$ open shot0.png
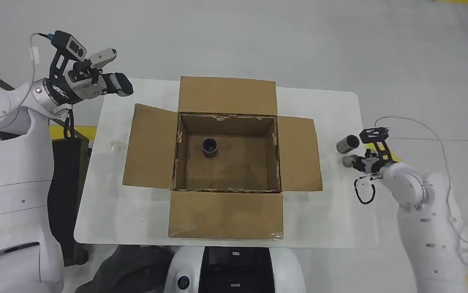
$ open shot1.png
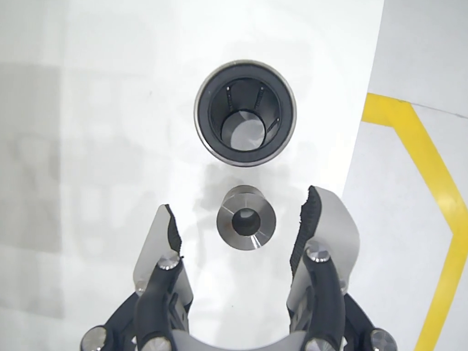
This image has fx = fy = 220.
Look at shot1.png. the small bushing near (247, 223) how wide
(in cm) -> 3.7 cm
